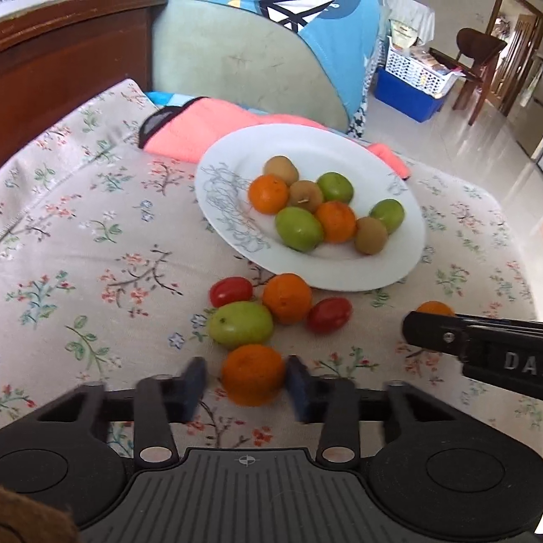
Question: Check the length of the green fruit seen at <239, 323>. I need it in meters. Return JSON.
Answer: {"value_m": 0.035}

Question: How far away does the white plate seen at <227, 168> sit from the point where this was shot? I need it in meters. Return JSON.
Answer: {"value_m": 0.252}

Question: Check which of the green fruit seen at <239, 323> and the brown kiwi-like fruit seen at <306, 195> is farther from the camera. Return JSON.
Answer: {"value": "brown kiwi-like fruit"}

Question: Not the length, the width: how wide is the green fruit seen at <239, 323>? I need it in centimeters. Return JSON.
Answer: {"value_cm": 2.4}

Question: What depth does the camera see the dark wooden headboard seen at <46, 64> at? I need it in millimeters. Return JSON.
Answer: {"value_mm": 205}

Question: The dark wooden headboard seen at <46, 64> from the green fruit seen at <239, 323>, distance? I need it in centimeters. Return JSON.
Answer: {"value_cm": 32.0}

